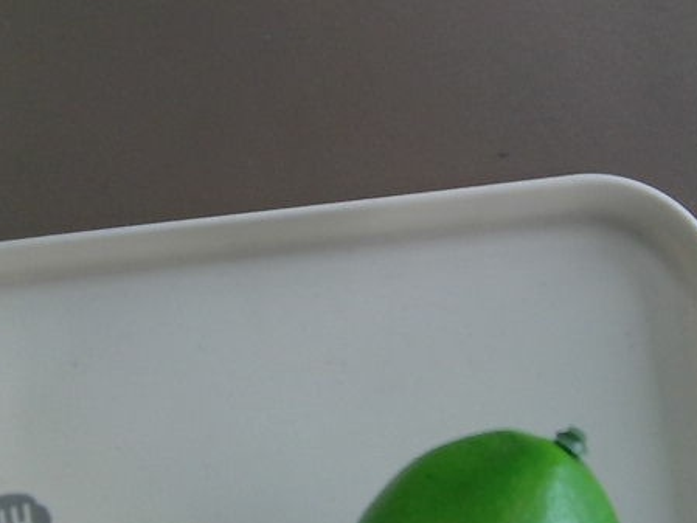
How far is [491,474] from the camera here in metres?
0.117

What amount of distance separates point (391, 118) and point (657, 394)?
4.21 inches

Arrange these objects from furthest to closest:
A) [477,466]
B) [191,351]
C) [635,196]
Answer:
[191,351], [635,196], [477,466]

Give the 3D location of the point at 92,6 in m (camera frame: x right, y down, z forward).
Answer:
(-0.081, -0.081, 0.234)

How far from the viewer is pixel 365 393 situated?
198 millimetres

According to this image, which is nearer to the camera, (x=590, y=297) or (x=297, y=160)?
(x=590, y=297)

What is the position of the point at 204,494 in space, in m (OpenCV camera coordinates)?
(-0.040, 0.065, 0.200)

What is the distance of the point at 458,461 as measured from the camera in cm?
12.2

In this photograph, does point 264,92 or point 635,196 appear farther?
point 264,92

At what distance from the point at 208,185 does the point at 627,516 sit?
5.86 inches

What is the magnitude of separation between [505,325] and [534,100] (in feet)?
0.217

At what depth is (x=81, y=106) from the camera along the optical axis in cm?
22.9

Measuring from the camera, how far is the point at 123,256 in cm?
21.3

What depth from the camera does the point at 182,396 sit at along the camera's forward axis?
206 mm

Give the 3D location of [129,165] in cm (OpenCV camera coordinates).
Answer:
(-6.6, -2.9, 22.3)

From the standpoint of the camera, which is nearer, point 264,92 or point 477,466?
point 477,466

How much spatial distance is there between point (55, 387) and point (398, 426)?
0.329ft

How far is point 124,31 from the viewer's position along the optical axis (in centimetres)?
23.1

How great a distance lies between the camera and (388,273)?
0.203 metres

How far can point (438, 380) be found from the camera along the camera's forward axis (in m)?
0.195

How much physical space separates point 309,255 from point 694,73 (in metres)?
0.121

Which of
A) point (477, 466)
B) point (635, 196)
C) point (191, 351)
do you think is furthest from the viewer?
point (191, 351)

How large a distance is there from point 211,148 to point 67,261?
0.176ft
